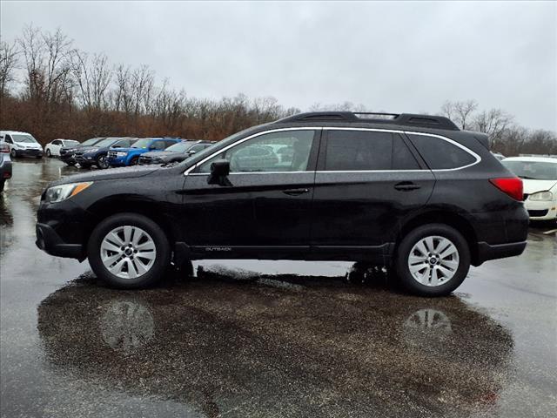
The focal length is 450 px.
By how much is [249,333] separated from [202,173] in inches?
69.6

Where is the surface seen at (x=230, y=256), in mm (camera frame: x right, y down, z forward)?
(-506, 497, 4723)

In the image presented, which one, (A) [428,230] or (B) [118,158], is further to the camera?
(B) [118,158]

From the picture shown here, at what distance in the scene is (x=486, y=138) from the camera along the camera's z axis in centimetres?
504

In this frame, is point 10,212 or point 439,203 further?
point 10,212

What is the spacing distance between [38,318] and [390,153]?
371 centimetres

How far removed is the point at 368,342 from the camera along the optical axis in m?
3.65

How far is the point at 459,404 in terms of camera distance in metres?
2.81

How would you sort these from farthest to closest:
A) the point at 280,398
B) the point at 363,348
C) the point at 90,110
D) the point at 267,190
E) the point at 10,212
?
the point at 90,110, the point at 10,212, the point at 267,190, the point at 363,348, the point at 280,398

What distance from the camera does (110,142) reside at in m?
25.6

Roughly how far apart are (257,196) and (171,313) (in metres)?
1.41

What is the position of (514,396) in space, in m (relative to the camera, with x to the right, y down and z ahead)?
(1.54, 1.22, 2.93)

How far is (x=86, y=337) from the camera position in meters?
3.53

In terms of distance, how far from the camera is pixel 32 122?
40812 millimetres

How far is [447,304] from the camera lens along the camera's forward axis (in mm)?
4672

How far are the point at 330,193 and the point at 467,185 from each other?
1.47m

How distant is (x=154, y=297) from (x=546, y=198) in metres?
9.36

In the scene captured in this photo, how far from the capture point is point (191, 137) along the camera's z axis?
175 feet

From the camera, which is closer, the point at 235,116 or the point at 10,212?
the point at 10,212

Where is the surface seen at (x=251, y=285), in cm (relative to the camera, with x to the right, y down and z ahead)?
(-31, 85, 504)

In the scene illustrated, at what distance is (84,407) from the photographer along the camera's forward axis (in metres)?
2.60

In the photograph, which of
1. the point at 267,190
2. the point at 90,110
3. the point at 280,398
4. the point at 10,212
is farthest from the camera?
the point at 90,110

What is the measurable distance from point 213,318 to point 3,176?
966 centimetres
